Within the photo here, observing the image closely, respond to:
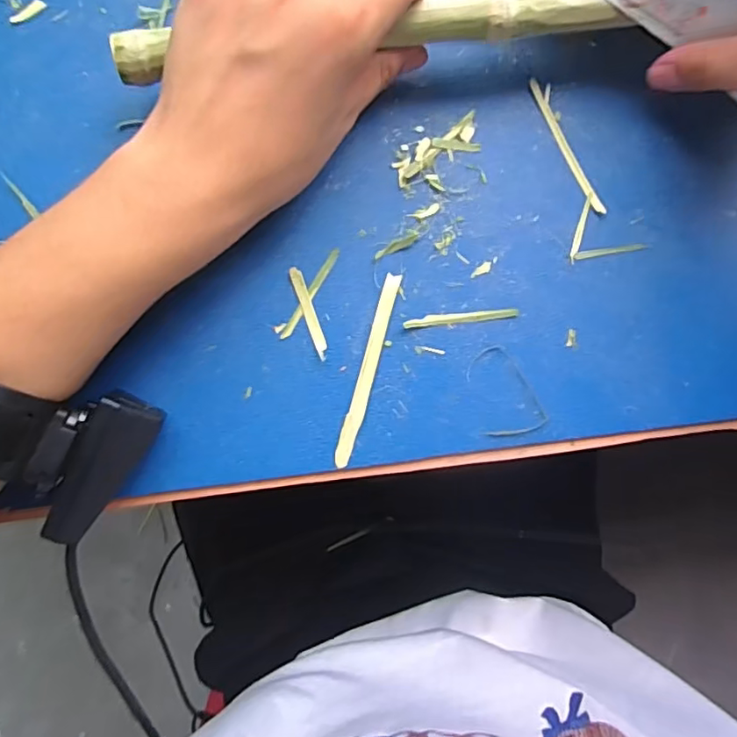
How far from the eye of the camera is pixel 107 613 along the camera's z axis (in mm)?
1046

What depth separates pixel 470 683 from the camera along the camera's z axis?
0.396m

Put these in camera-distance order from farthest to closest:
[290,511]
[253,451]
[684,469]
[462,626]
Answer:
[684,469] > [290,511] > [462,626] > [253,451]

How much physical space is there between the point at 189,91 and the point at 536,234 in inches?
7.30

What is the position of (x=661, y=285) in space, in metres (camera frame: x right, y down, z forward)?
(0.161, -0.046, 0.312)

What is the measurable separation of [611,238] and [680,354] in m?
0.075

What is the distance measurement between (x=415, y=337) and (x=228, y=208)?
0.115 meters

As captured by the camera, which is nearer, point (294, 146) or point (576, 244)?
point (294, 146)

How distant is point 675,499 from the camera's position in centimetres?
121.8

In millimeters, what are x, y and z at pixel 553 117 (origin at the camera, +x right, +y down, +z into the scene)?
(101, -137, 309)

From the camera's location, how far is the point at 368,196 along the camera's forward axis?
11.87 inches

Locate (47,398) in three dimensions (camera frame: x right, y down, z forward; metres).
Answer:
(-0.136, 0.013, 0.240)

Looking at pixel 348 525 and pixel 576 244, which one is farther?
pixel 348 525

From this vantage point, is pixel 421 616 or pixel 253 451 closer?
pixel 253 451

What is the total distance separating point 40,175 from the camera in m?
0.289

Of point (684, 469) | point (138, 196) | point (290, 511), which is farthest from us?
point (684, 469)

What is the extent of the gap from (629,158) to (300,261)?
19.0 centimetres

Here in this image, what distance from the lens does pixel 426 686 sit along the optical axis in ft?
1.334

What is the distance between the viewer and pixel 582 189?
30.8cm

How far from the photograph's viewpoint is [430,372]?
300 millimetres

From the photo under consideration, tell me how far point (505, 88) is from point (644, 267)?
0.123 metres

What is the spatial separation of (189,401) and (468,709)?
0.278 m

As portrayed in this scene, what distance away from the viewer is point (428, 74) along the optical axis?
306 millimetres
